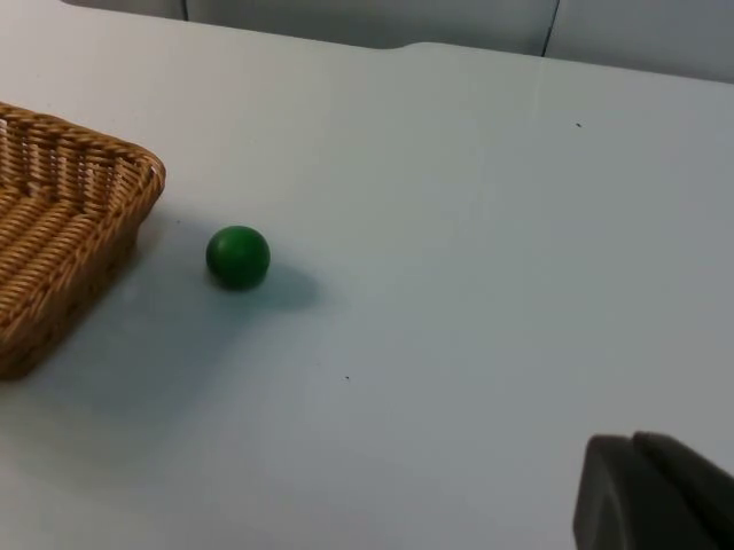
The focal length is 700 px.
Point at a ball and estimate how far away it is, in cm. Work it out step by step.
Location: (237, 257)
Edge pixels: (205, 258), (270, 258)
Apparent size = 270 − 205 = 65 px
True size ≈ 4.4 cm
Depth = focal length × true size / apparent size = 700 × 4.4 / 65 = 47.4 cm
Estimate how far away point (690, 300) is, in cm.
52.5
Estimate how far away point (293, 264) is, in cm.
52.3
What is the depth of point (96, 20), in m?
0.73
